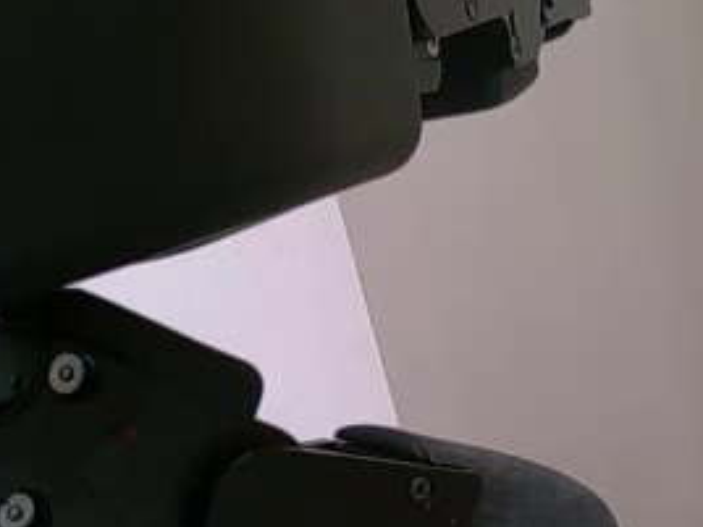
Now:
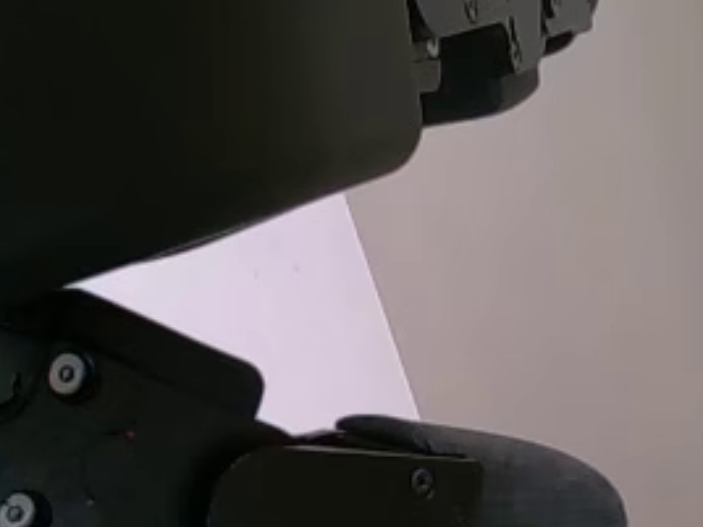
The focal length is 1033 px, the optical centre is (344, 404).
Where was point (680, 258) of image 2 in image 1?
[657, 257]
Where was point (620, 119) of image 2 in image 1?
[607, 117]
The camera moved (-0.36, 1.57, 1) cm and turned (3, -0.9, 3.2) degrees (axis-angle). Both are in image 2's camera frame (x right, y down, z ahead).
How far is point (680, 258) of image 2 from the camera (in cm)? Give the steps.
Match in image 1: (657, 257)
Lens distortion: small
Corrected for the turn = (657, 257) rotated by (-3, 0.9, -3.2) degrees = (666, 294)
Shift in y = 294 - 258 = 36 px
Pixels from centre = 294 - 404 = -110 px
Depth = (focal length · move down - pixels from centre · move ahead) / shift = (1033 · 1.57 - (-110) · 1) / 36 = (1621.81 - (-110)) / 36 = 1731.81 / 36 = 48.1 cm
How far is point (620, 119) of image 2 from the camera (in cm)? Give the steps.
Match in image 1: (607, 117)
Lens distortion: small
Corrected for the turn = (607, 117) rotated by (-3, 0.9, -3.2) degrees = (606, 159)
Shift in y = 159 - 119 = 40 px
Pixels from centre = 159 - 404 = -245 px
Depth = (focal length · move down - pixels from centre · move ahead) / shift = (1033 · 1.57 - (-245) · 1) / 40 = (1621.81 - (-245)) / 40 = 1866.81 / 40 = 46.7 cm
